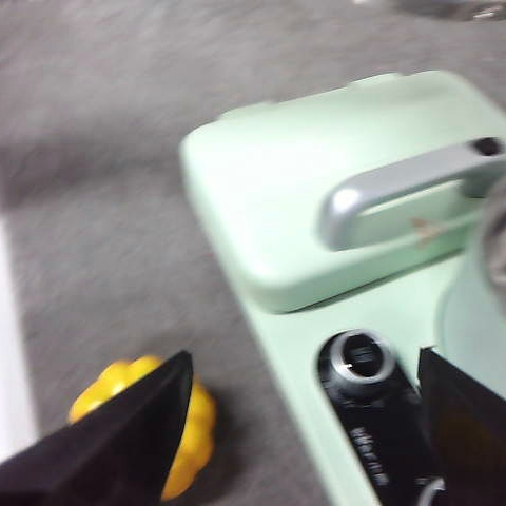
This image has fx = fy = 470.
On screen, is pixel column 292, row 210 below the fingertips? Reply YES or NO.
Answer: NO.
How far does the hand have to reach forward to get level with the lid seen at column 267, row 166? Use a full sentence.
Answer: Moving straight along its axis, the tool tip reaches the level of the lid seen at column 267, row 166 after 9.2 in.
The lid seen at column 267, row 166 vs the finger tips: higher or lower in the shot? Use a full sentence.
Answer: In the shot, the lid seen at column 267, row 166 appears higher than the finger tips.
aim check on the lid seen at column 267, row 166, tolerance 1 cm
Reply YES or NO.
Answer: NO
